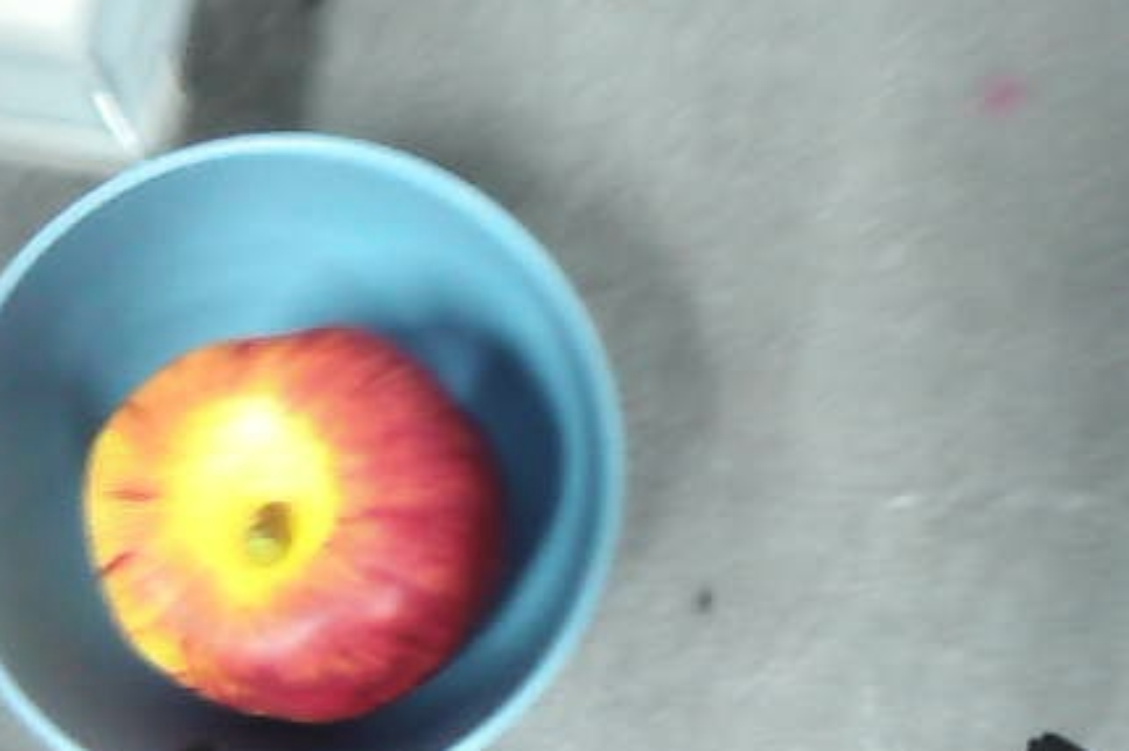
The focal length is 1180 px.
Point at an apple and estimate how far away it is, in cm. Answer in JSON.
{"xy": [295, 497], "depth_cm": 19.8}
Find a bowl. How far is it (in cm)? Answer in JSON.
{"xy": [276, 232], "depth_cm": 23.9}
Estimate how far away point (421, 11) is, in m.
0.274
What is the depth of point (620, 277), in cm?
26.6
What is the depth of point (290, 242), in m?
0.242
